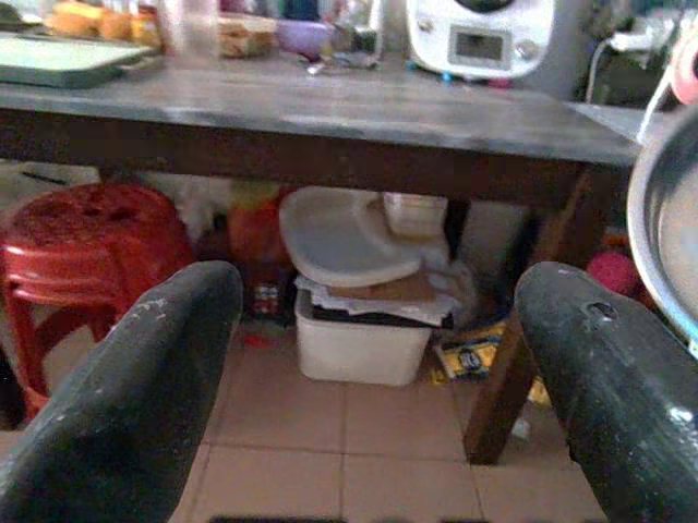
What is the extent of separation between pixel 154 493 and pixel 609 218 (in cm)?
64.7

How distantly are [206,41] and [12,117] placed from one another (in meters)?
0.344

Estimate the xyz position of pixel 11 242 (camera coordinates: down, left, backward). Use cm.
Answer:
(-3.0, 53.2, -68.1)

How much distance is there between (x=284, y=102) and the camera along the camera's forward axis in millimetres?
576

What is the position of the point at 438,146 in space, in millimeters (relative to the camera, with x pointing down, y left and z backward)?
(-140, -103, -539)

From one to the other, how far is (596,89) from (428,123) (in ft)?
2.151

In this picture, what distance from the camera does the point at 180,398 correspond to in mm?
69

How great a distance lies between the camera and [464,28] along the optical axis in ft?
2.697

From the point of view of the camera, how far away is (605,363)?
6.7cm

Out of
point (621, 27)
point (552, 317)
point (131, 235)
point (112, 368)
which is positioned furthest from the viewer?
point (621, 27)

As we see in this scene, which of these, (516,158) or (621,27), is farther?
(621,27)

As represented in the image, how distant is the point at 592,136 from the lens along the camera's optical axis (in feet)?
1.895

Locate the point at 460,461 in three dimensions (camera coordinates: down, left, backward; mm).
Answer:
(412, -220, -910)

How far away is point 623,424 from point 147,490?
6.8 cm

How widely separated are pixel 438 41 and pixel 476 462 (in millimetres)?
831

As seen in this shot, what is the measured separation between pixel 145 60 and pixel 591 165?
2.184 ft

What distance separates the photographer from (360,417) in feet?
3.199

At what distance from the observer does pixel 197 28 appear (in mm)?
740

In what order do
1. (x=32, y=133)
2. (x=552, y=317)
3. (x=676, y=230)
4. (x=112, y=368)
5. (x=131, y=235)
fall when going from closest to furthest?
(x=112, y=368), (x=552, y=317), (x=676, y=230), (x=32, y=133), (x=131, y=235)

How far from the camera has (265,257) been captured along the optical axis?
1.125 m

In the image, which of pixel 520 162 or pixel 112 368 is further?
pixel 520 162

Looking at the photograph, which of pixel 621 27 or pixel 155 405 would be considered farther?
pixel 621 27

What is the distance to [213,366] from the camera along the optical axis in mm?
83
